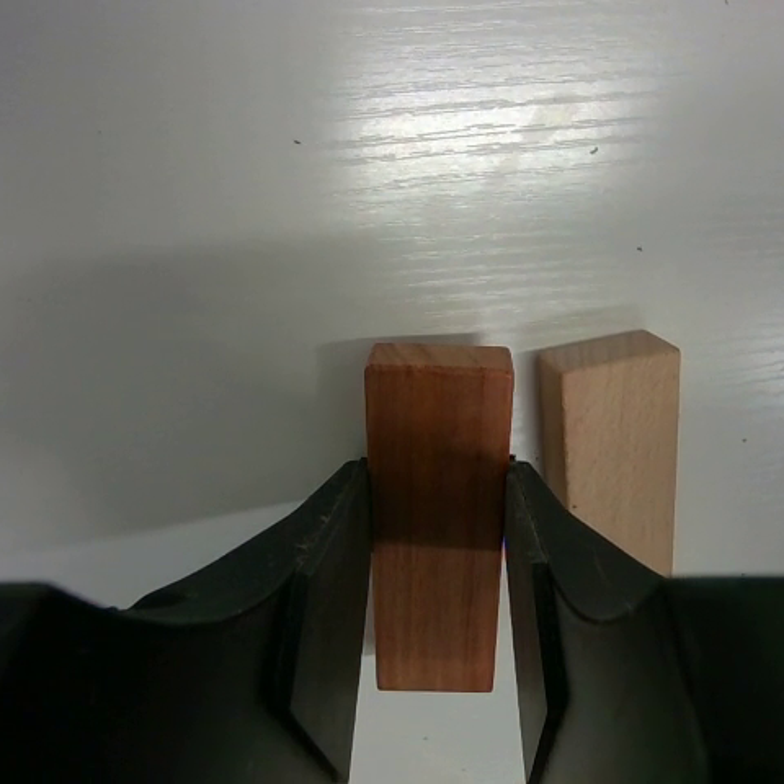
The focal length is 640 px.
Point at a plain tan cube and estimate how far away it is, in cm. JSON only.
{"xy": [608, 387], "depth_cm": 14.5}
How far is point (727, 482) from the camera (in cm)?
18.4
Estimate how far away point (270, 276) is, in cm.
12.9
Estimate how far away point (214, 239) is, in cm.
12.3
